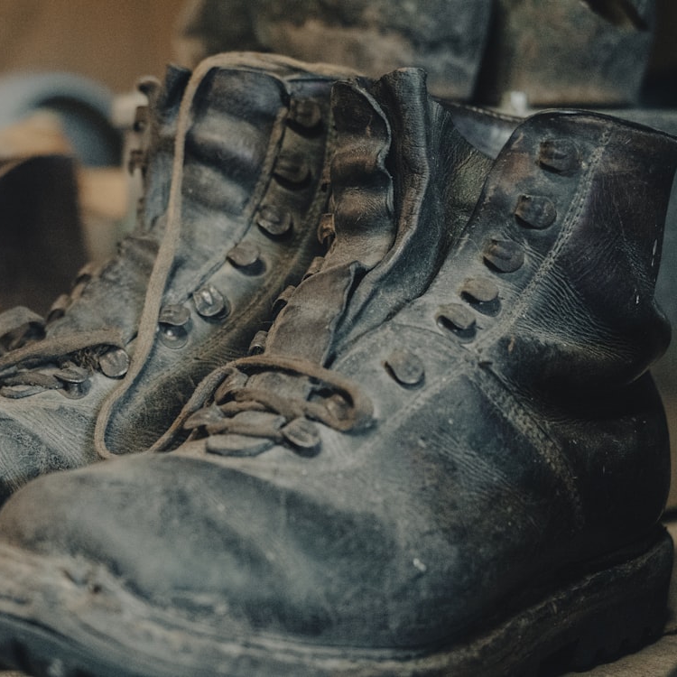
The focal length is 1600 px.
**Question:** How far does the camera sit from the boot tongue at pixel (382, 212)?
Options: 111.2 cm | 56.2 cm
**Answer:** 56.2 cm

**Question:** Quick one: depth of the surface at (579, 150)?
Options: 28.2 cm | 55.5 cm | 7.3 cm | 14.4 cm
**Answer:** 55.5 cm

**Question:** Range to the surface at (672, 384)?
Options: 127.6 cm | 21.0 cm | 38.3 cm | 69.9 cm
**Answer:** 69.9 cm

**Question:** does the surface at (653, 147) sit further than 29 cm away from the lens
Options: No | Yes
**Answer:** Yes

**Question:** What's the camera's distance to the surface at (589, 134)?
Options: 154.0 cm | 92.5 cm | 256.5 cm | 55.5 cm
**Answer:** 55.5 cm

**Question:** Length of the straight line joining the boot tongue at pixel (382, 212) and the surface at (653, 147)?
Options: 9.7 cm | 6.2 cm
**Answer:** 9.7 cm

